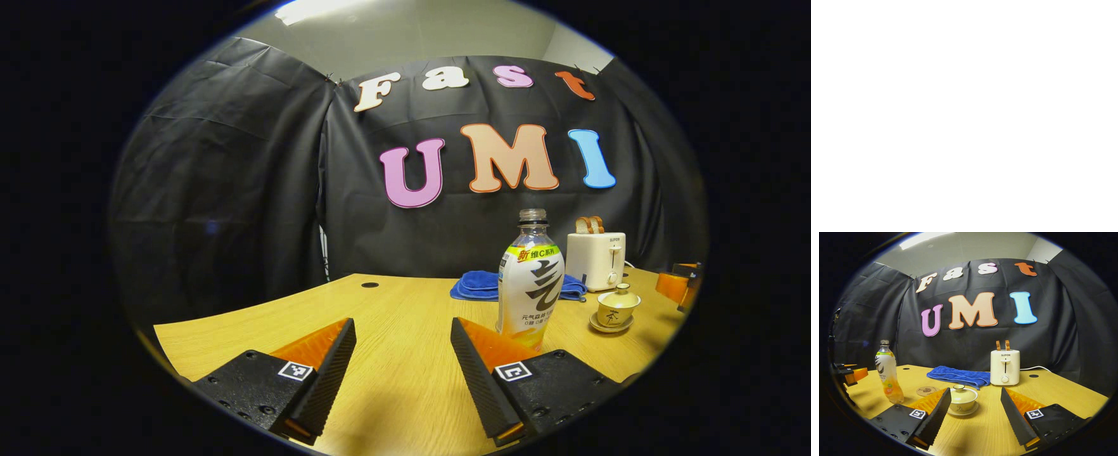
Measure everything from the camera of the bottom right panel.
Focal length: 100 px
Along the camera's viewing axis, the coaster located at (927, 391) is 13.3 inches out.
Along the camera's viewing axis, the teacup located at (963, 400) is 7.8 inches out.
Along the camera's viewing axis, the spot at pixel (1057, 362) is 20.3 inches out.
